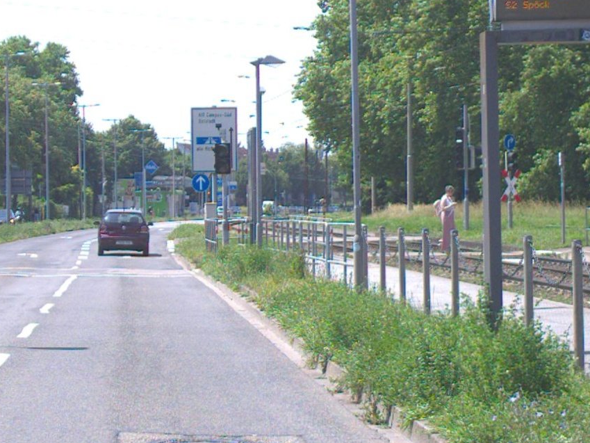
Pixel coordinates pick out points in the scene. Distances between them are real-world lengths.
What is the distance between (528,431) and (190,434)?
3.62m

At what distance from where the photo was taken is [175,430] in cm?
1684

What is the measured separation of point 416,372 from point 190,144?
2401 inches

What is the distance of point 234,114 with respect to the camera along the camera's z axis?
254 ft

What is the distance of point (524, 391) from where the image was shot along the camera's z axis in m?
14.6

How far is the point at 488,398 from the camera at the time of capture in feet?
49.2

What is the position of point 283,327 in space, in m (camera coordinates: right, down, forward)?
(-0.15, 1.36, 30.69)

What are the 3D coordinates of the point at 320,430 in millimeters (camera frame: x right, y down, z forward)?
(177, 1478, 16971)

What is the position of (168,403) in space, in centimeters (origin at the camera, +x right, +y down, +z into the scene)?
(-103, 147, 1937)

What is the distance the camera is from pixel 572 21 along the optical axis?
64.7ft

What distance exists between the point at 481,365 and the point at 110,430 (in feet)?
8.58

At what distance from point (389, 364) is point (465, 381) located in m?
2.62

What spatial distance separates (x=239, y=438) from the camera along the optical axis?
1644 centimetres

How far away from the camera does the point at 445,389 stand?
1589 cm

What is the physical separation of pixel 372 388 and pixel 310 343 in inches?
286

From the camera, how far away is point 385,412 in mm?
16799

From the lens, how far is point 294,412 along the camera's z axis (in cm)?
1851
